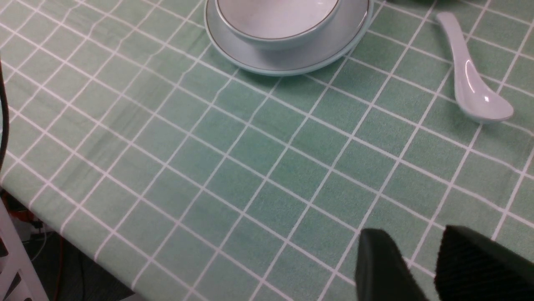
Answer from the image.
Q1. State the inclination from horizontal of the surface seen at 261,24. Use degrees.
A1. 10 degrees

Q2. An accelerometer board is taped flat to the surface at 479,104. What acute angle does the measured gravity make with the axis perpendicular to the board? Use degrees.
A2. 20 degrees

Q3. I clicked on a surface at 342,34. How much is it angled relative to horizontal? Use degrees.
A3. 8 degrees

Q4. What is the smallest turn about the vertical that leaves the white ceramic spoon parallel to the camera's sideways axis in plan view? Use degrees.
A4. 79 degrees

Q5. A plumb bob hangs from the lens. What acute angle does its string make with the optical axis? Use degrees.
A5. 25 degrees

